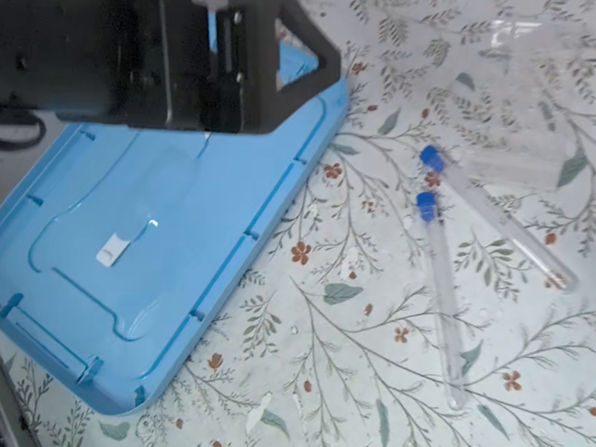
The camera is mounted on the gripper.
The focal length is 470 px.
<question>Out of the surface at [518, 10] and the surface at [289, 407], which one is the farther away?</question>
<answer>The surface at [518, 10]</answer>
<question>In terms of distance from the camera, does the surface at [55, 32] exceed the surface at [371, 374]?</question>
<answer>No</answer>
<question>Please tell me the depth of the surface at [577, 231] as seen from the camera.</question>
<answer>0.326 m</answer>
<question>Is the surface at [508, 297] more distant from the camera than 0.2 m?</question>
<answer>Yes</answer>
